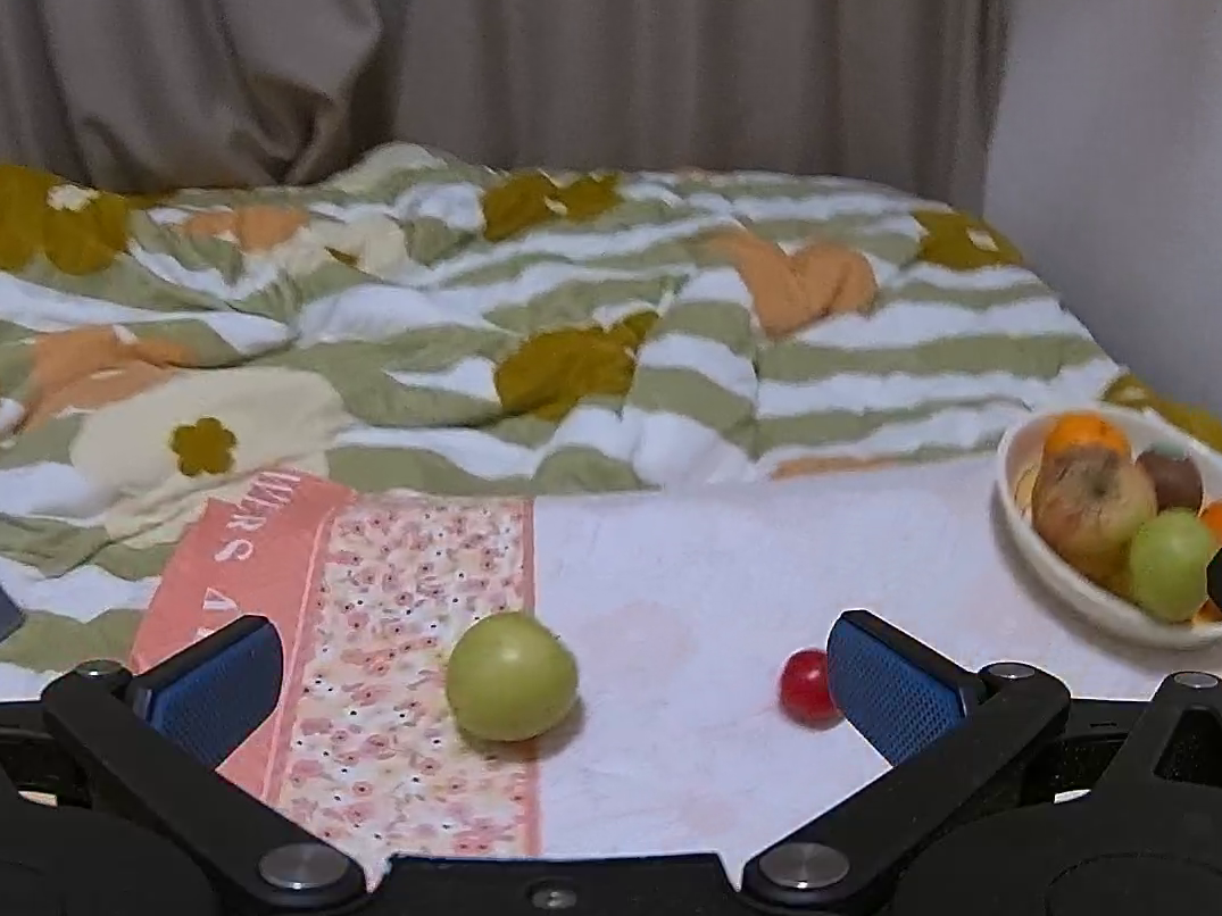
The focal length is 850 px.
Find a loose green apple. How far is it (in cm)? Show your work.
Position in the image: (510, 677)
Edges: (445, 699), (574, 657)
Size in pixels = sqrt((574 - 445)^2 + (699 - 657)^2) = 136 px
Actual size: about 5.5 cm
Distance from the camera = focal length * actual size / size in pixels = 850 * 5.5 / 136 = 34.4 cm
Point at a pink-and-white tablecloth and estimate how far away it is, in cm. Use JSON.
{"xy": [670, 569], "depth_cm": 42.5}
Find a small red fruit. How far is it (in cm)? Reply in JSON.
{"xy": [806, 684], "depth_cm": 34.1}
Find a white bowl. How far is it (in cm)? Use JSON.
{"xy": [1077, 598], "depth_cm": 36.3}
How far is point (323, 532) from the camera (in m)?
0.444
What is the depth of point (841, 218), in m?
1.216
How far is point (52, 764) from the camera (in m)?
0.086
